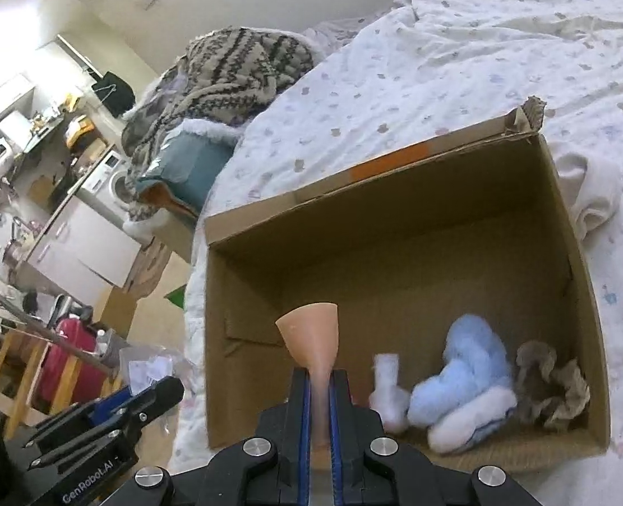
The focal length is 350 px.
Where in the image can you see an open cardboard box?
[378, 168]

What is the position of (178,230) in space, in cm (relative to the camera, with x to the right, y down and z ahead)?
(-37.4, -7.0, 92.5)

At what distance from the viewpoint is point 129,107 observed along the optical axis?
106.92 inches

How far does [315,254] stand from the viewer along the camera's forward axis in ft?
1.095

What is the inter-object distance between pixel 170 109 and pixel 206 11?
0.978 metres

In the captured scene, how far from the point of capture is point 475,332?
7.96 inches

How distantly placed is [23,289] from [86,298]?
56.3 centimetres

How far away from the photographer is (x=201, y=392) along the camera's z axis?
0.399m

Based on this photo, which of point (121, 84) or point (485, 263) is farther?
point (121, 84)

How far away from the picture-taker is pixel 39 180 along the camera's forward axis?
2.332m

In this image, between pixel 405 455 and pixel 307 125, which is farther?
pixel 307 125

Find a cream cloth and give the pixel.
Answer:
[596, 184]

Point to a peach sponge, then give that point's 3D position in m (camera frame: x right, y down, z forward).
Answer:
(313,336), at (0.001, 0.031, 0.126)

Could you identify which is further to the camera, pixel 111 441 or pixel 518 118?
pixel 518 118

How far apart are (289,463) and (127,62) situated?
3.833 m

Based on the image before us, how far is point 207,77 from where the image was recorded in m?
0.796

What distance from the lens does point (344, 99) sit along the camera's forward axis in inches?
28.41

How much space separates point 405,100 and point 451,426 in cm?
58.9

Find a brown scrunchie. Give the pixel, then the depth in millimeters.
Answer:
[552,386], 190 millimeters

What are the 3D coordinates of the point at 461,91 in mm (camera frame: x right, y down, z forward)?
(245, -277, 493)

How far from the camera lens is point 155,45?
1429mm
